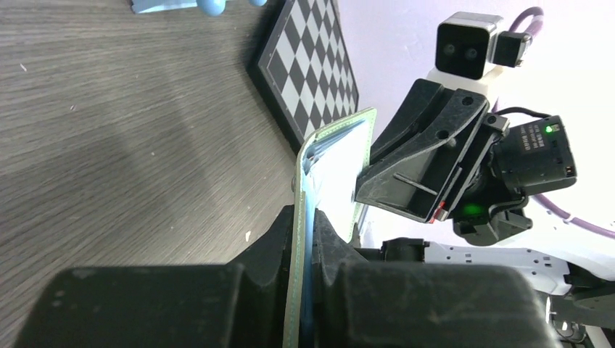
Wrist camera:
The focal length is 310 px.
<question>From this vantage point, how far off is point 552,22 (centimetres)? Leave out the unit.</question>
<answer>58.7</answer>
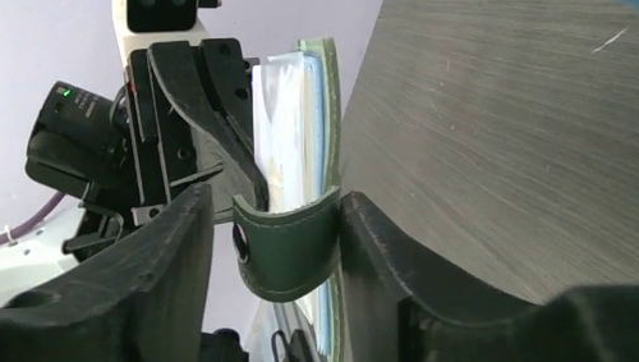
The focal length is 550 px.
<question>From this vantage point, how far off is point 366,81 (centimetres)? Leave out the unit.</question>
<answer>68.3</answer>
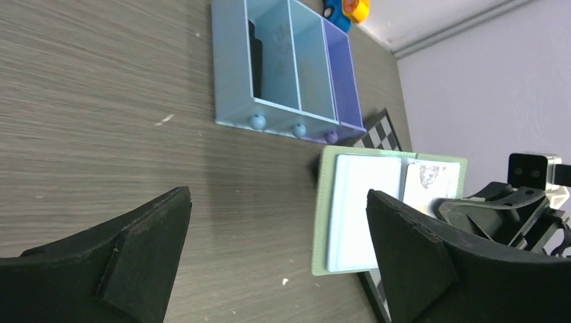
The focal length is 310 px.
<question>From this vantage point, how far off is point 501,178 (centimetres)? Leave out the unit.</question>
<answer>69.9</answer>
